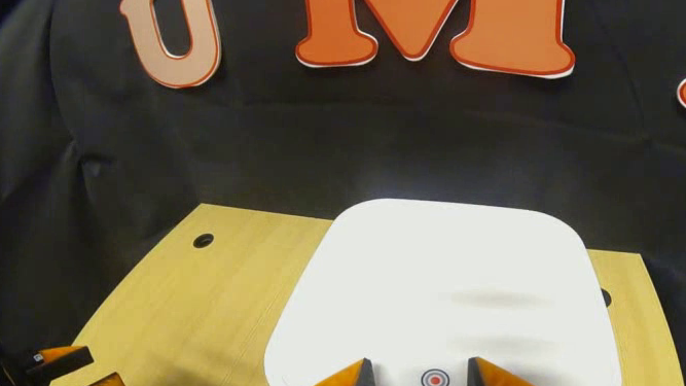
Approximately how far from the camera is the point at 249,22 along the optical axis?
1.272ft

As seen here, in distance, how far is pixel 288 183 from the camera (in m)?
0.623

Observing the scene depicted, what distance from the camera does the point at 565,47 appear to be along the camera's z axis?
269mm

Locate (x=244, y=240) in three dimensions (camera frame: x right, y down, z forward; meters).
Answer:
(-0.215, 0.108, 0.681)

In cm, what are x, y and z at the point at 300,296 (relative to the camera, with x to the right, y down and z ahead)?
(-3.0, 7.7, 21.0)

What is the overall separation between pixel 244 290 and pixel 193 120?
371mm

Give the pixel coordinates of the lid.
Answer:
(445,291)

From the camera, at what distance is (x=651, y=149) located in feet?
0.979

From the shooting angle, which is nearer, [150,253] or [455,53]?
[455,53]

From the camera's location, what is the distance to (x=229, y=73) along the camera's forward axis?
467 millimetres

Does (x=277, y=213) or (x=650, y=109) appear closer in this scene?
(x=650, y=109)

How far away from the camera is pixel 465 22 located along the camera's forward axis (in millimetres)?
299

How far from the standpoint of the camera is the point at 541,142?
0.374 m

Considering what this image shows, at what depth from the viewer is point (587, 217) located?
426mm

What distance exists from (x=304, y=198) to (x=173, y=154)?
34.6 cm

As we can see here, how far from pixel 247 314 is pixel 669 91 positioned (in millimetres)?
741

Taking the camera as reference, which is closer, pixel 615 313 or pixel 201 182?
pixel 615 313

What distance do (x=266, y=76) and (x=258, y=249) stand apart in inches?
14.90
